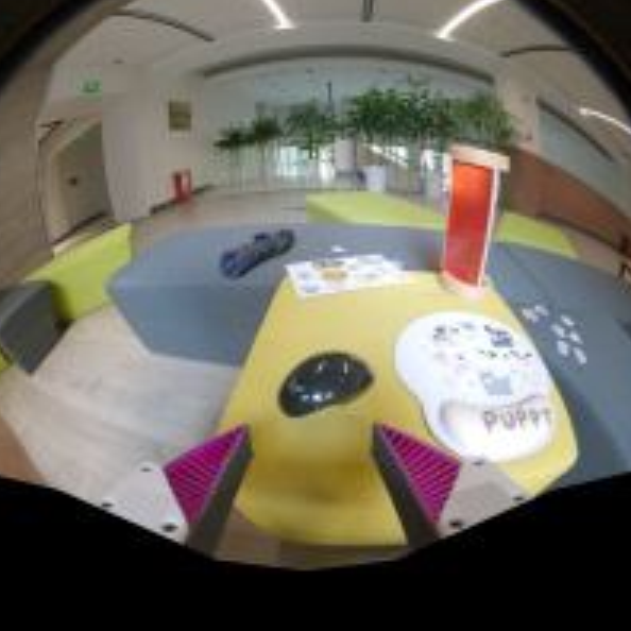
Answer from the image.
Question: Can you see a round white mat?
Answer: yes

Question: Check whether the camera can see a lime-green bench.
Answer: yes

Question: Which is at less depth: the spot at pixel column 113, row 205 or the black mouse?
Answer: black mouse

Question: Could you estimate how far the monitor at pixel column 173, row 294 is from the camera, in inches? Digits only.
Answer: not found

